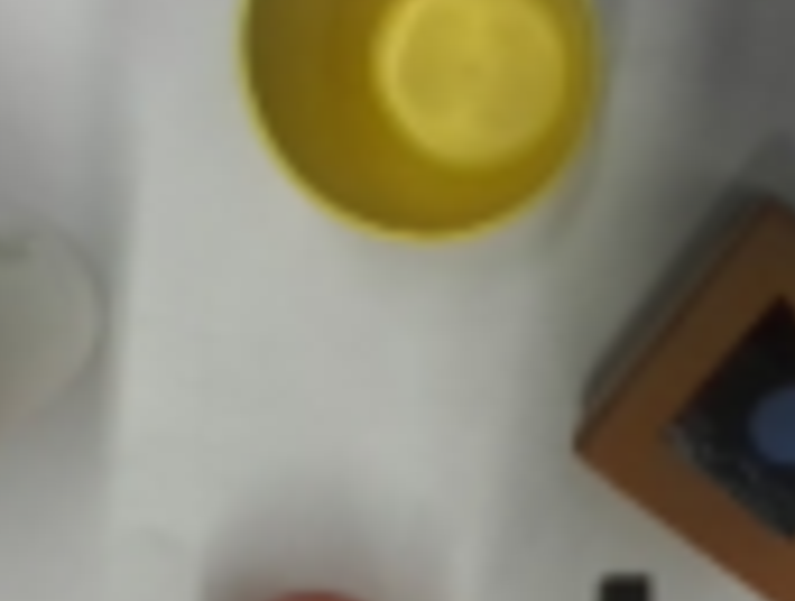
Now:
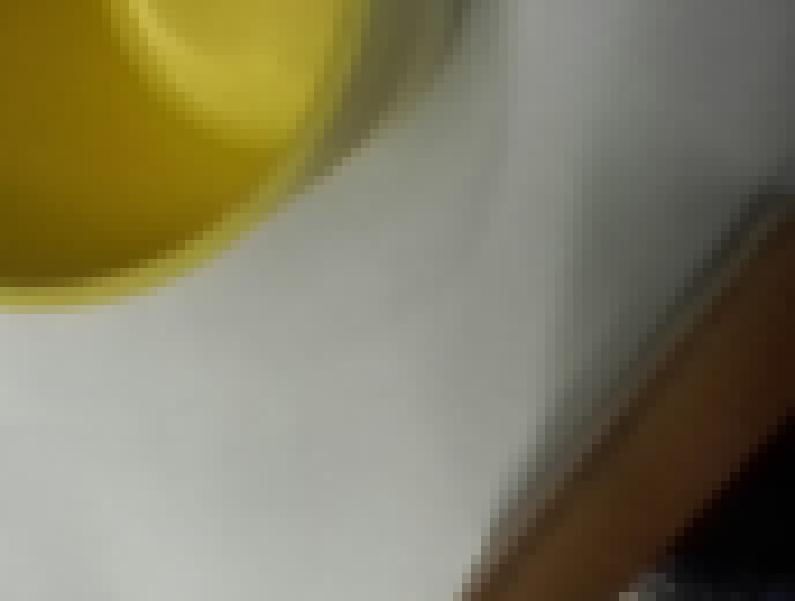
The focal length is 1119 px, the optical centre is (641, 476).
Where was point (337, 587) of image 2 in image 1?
[488, 435]
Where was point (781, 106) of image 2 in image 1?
[757, 143]
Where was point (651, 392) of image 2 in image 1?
[696, 296]
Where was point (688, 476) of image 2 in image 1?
[715, 341]
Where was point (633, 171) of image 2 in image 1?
[673, 179]
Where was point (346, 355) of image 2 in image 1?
[500, 290]
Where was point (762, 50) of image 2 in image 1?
[747, 112]
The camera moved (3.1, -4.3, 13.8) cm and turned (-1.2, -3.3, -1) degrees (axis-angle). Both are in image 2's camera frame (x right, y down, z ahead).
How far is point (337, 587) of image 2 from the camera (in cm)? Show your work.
In image 1: (488, 435)
Lens distortion: small
Without the rotation = (488, 435) rotated by (1.2, 3.3, 1) degrees = (554, 410)
Parallax in x = 554 - 337 = 217 px
Pixels from centre = 554 - 641 = -87 px
Depth = (focal length * move right - pixels from centre * move ahead) / parallax = (1119 * 3.1 - (-87) * 13.8) / 217 = (3468.9 - (-1200.6)) / 217 = 4669.5 / 217 = 21.5 cm
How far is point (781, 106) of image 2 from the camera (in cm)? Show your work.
In image 1: (757, 143)
Lens distortion: small
Without the rotation = (757, 143) rotated by (1.2, 3.3, 1) degrees = (830, 117)
Parallax in x = 830 - 781 = 49 px
Pixels from centre = 830 - 641 = 189 px
Depth = (focal length * move right - pixels from centre * move ahead) / parallax = (1119 * 3.1 - 189 * 13.8) / 49 = (3468.9 - 2608.2) / 49 = 860.7 / 49 = 17.6 cm
